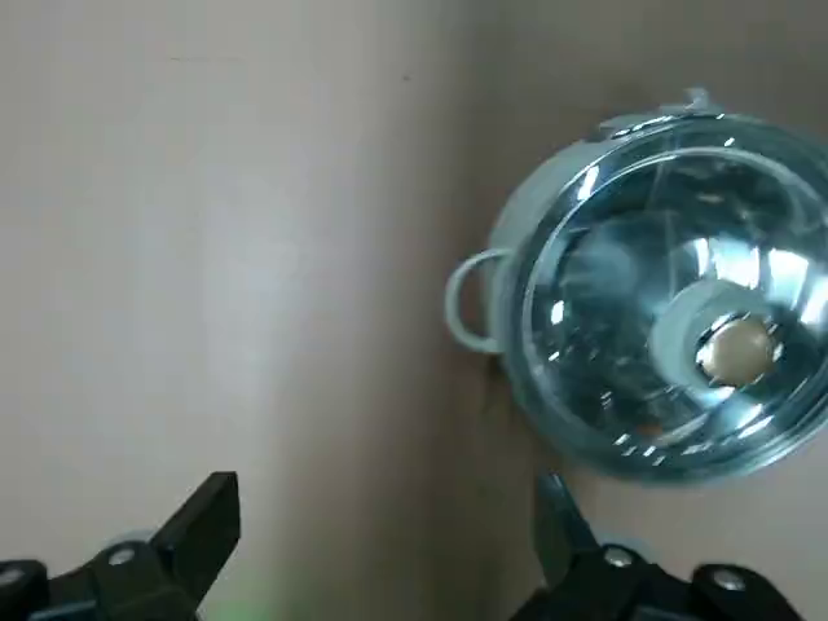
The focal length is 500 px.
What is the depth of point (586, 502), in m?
0.502
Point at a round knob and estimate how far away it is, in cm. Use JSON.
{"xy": [736, 351], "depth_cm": 25.4}
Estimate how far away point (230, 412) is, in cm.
48.8
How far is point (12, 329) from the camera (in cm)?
47.4
